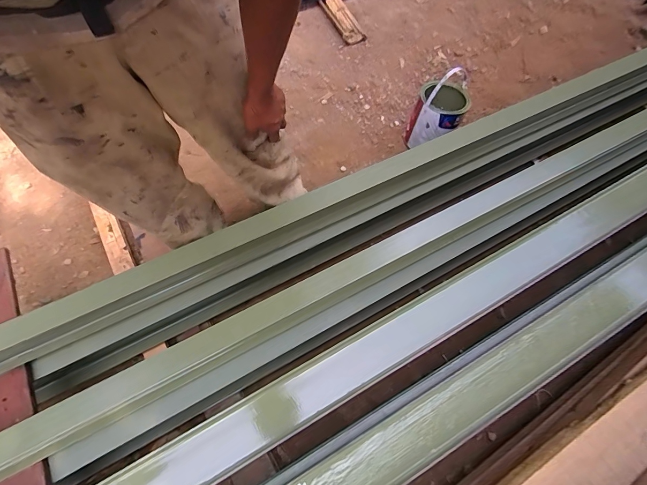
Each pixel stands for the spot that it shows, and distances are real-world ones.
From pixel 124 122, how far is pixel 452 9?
1847mm

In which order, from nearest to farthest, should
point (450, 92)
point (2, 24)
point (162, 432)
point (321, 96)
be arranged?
point (2, 24) < point (162, 432) < point (450, 92) < point (321, 96)

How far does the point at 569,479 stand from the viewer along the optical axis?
2.264ft

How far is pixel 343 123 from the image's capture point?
55.37 inches

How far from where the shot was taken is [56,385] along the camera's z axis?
0.820m

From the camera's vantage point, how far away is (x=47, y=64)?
1.359ft

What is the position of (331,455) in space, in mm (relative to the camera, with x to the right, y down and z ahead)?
(9, 398, 709)

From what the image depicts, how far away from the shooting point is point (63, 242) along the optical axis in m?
1.105

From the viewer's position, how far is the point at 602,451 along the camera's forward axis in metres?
0.709

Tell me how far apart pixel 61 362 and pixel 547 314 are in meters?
1.109

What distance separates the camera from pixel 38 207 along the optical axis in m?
1.162

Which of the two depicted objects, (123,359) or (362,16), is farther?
(362,16)

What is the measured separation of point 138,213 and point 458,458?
0.930 meters

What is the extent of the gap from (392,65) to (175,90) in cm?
131.5

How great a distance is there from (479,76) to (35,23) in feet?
5.371

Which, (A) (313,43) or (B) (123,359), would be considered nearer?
(B) (123,359)

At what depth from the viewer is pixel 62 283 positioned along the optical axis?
1055mm

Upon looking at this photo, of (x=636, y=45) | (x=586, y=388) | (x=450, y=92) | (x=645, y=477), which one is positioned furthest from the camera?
(x=636, y=45)

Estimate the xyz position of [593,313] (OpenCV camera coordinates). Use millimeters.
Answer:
(630, 163, 925)

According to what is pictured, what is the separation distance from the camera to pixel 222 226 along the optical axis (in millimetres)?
922

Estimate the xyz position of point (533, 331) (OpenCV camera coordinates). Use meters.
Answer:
(0.445, 0.188, 0.834)

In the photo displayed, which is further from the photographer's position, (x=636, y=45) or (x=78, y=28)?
(x=636, y=45)

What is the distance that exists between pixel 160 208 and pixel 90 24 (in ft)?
1.098
